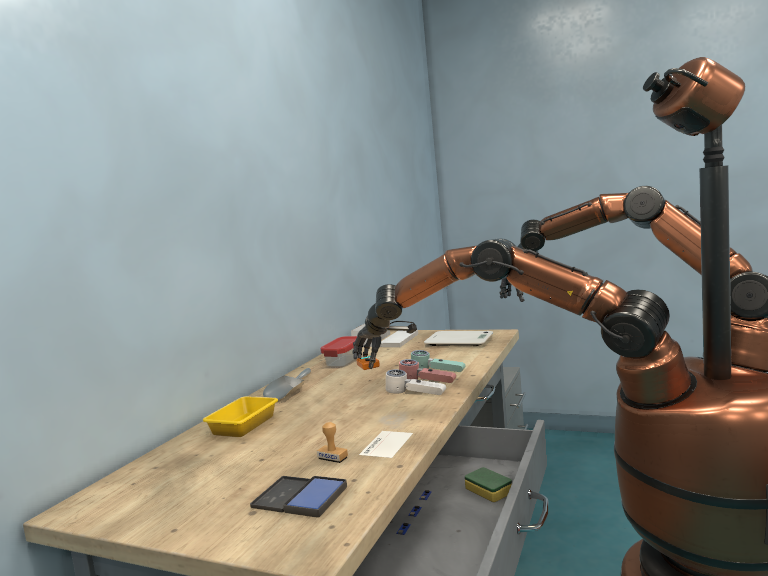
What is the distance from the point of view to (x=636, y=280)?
309.2 cm

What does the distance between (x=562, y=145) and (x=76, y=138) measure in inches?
100.04

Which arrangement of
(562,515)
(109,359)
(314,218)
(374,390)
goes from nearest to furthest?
1. (109,359)
2. (374,390)
3. (314,218)
4. (562,515)

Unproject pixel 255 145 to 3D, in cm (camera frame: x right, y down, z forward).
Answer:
(-39.6, -44.0, 178.0)

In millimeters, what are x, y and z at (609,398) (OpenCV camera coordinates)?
(1272, 623, 3254)

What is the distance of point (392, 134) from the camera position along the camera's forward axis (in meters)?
2.806

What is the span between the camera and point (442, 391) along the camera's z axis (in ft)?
5.012

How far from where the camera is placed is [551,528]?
2425 millimetres

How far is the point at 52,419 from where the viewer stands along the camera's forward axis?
1135 mm

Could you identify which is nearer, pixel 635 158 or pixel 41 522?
pixel 41 522

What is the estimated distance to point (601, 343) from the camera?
321.9 centimetres

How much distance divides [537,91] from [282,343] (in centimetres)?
210.8

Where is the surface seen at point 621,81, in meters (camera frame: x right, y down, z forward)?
(1.217, -1.058, 2.956)

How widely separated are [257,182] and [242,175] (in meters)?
0.074

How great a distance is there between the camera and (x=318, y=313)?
209.6 centimetres

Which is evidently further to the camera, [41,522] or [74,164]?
[74,164]

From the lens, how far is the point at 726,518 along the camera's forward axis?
1.110m

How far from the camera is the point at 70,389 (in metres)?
1.173

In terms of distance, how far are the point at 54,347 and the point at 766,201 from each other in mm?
3057

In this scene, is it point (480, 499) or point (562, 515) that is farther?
point (562, 515)

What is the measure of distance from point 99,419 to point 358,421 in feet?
1.885

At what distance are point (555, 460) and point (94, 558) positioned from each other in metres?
2.439

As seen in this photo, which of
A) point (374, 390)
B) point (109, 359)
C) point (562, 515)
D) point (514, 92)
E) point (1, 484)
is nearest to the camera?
point (1, 484)
